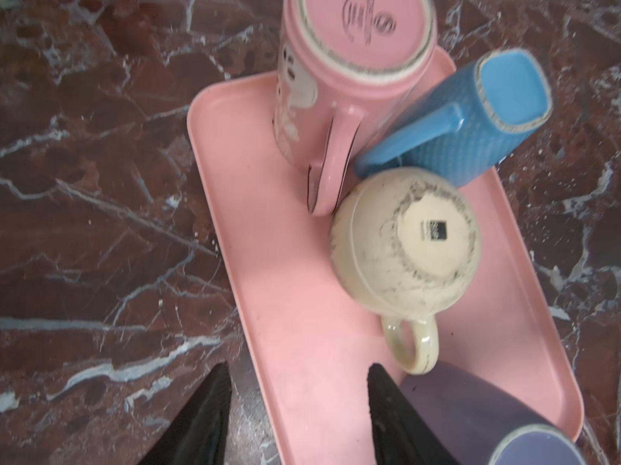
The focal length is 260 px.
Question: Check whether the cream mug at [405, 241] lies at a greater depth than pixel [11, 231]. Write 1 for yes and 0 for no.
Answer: 0

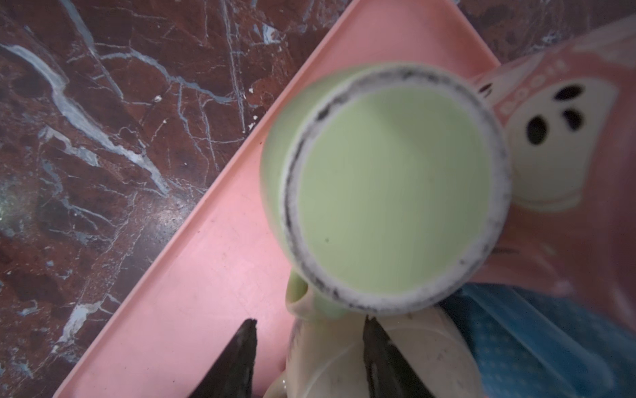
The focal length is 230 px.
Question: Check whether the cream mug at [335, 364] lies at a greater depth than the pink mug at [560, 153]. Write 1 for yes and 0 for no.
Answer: 1

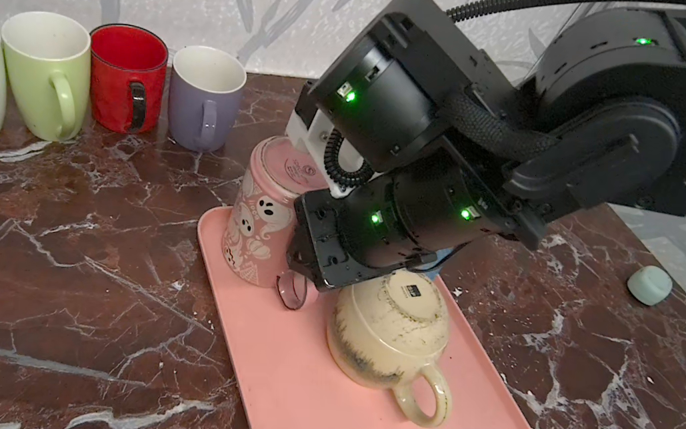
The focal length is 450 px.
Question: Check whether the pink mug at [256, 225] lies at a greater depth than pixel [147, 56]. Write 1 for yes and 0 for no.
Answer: 0

